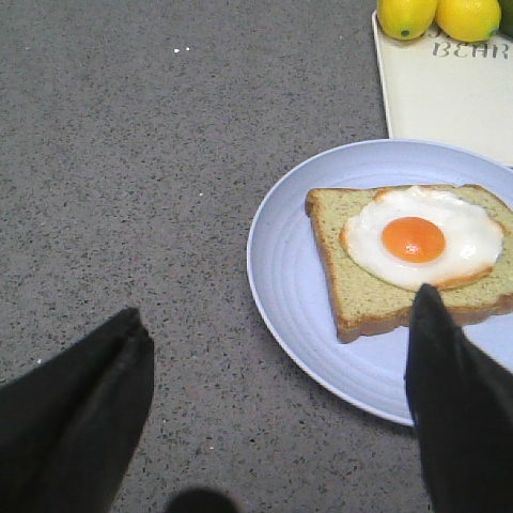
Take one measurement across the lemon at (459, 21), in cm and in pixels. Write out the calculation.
Actual size ~ 6.2 cm
Opposite edges: (436, 21), (499, 21)
Size in pixels = 499 - 436 = 63 px
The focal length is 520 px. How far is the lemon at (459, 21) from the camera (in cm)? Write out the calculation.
Depth = focal length * actual size / size in pixels = 520 * 6.2 / 63 = 51.2 cm
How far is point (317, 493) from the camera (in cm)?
27.0
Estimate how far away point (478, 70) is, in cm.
52.8
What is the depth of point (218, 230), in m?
0.384
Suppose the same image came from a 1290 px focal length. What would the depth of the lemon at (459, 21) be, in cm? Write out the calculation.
Depth = focal length * actual size / size in pixels = 1290 * 6.2 / 63 = 127.0 cm
